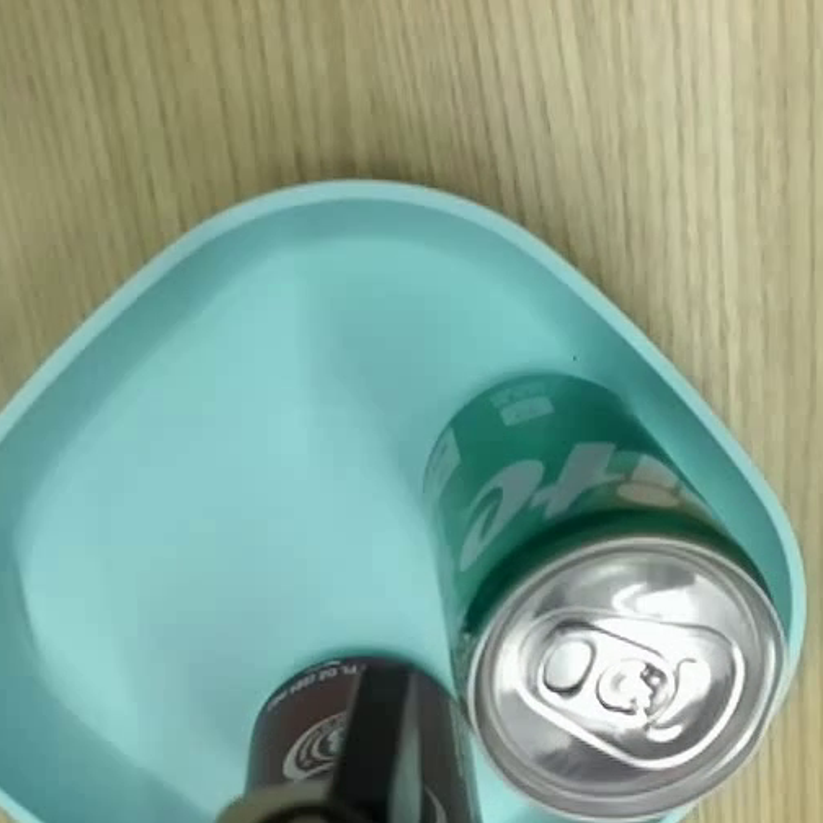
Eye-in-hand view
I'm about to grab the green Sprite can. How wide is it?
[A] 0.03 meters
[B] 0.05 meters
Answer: B
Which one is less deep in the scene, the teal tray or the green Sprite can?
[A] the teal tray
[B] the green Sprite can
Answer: B
